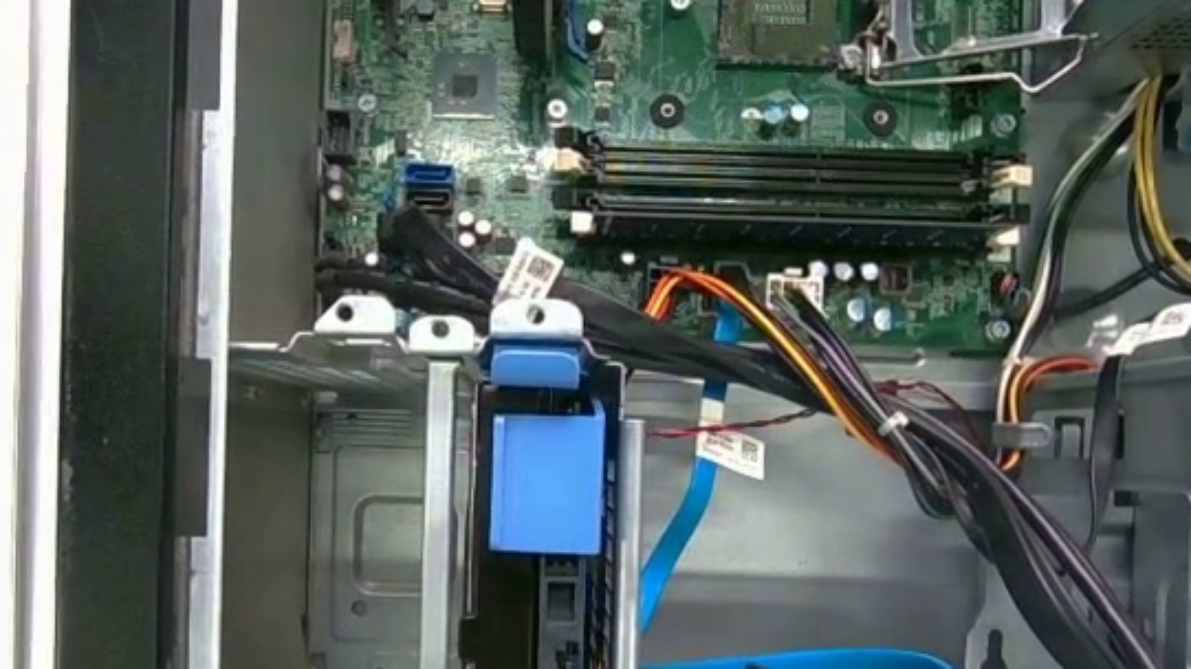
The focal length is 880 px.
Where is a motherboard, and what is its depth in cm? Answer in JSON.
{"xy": [632, 89], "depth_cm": 30.6}
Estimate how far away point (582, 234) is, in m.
0.29
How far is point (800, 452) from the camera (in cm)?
32.4
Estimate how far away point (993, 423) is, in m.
0.29
